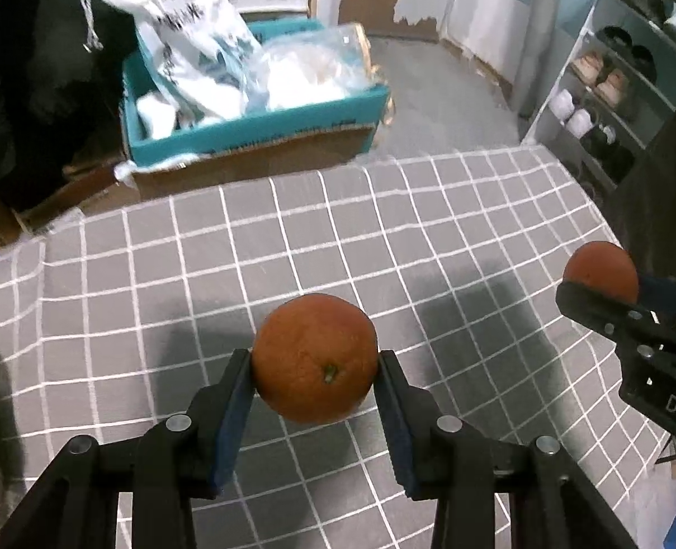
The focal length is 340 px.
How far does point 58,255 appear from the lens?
206 mm

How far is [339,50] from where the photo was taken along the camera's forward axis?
0.383m

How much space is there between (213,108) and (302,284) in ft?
0.938

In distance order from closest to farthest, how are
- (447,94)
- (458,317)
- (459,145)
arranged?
(458,317), (459,145), (447,94)

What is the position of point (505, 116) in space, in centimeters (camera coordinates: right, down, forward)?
(69.7, -63.8, 118.1)

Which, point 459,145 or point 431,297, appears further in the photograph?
point 459,145

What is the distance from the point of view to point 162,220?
0.240m

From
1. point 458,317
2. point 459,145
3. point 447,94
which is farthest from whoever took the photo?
point 447,94

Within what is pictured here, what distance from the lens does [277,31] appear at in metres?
0.500

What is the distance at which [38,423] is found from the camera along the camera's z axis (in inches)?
5.79

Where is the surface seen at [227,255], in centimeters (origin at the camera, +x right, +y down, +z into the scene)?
(-8.4, -1.5, 25.0)

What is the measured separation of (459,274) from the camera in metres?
0.289

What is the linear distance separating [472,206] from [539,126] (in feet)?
3.271

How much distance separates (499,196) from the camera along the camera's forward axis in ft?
1.095

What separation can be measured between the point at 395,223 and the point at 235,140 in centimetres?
22.3

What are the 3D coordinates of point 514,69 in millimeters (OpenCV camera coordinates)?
(846, -944, 1235)

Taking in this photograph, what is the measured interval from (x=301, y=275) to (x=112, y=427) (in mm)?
177

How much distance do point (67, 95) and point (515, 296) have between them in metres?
0.637

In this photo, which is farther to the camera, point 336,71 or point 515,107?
point 515,107

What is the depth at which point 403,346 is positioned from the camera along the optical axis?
0.829ft

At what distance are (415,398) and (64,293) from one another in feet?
0.820

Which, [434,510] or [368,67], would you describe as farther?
[368,67]

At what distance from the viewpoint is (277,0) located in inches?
18.83
